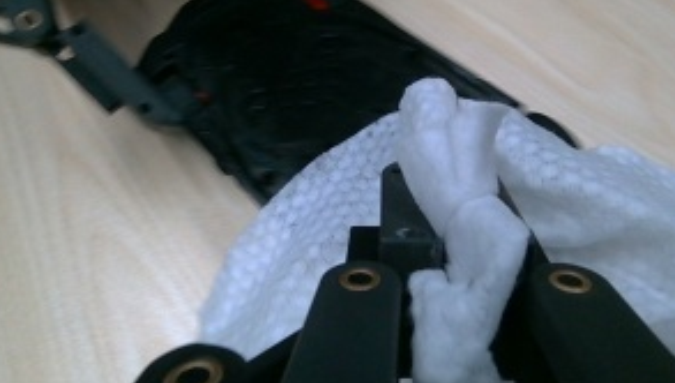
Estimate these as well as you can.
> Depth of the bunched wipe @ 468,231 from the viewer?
Roughly 7.4 centimetres.
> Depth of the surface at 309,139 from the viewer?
Roughly 14.3 centimetres.
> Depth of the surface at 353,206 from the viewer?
Roughly 9.8 centimetres.
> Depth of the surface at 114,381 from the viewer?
Roughly 14.7 centimetres.
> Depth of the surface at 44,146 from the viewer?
Roughly 19.4 centimetres.
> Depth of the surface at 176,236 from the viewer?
Roughly 16.6 centimetres.
